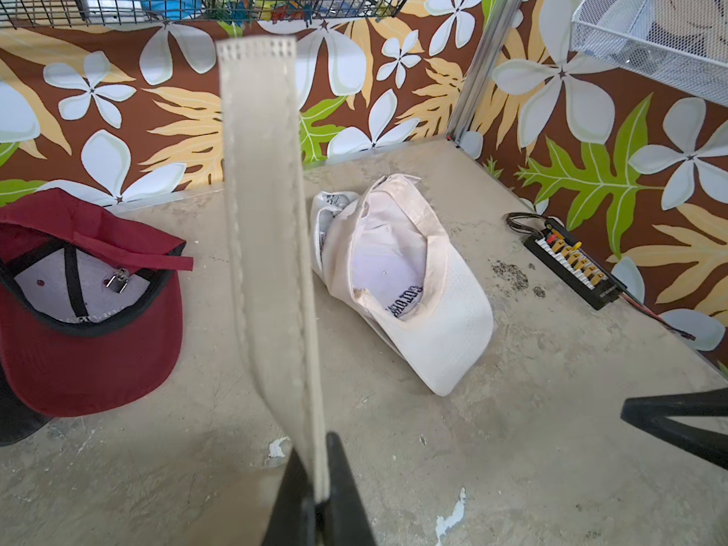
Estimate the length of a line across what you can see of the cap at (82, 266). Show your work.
Actual span ≈ 23.6 cm
Edge pixels: (58, 188), (125, 403)
Span in the image = sqrt((125 - 58)^2 + (403 - 188)^2) = 225 px
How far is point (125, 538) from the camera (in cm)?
30.8
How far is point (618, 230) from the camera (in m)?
0.62
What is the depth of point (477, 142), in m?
0.84
